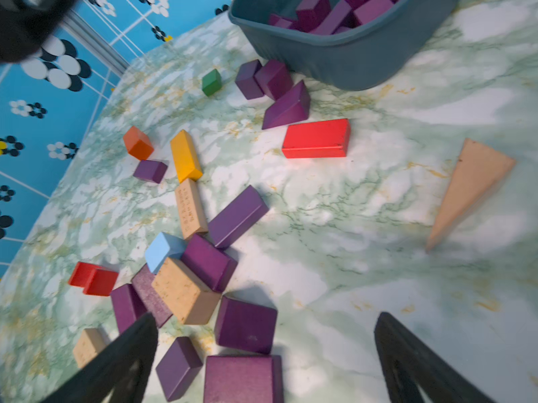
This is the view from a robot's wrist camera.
The purple bar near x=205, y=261 remains still. In the picture, must the red block near x=317, y=139 travel down or up to get to it? Answer: Down
Horizontally, relative to the red block near x=317, y=139, is the purple bar left or right in the picture? Answer: Left
Would reaching the purple brick near x=243, y=212 require the gripper fingertips to move farther than 7 centimetres in a straight line? True or false? Answer: True
